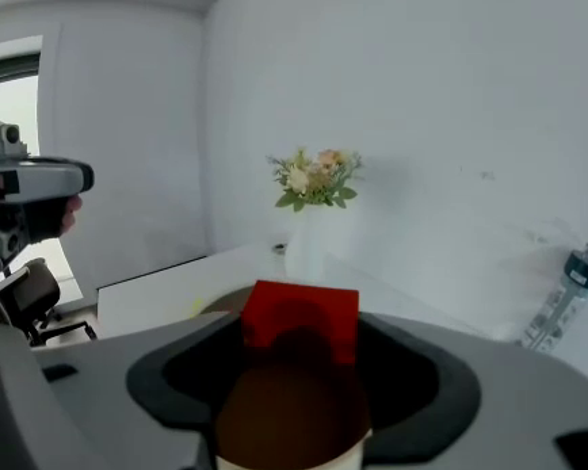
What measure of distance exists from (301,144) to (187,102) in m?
1.097

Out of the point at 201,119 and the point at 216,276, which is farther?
the point at 201,119

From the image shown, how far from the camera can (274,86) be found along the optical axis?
1.968ft

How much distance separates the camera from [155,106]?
1003 mm

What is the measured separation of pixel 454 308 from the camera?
0.374 metres

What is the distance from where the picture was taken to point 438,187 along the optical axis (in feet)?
1.133

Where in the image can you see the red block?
(301, 314)

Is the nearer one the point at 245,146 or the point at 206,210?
the point at 245,146

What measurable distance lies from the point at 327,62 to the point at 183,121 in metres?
1.150

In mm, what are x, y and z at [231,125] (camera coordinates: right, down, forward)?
(-309, -524, 879)

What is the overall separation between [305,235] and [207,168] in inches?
41.02

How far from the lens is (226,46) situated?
754 millimetres

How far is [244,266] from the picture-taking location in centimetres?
55.4

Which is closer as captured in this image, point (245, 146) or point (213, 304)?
point (213, 304)

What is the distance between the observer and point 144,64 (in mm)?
838

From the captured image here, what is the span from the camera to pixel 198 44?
0.962m

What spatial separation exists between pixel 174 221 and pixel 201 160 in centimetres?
49.3

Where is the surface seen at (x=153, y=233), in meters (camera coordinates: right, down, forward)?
(-1.010, 0.008, 1.318)
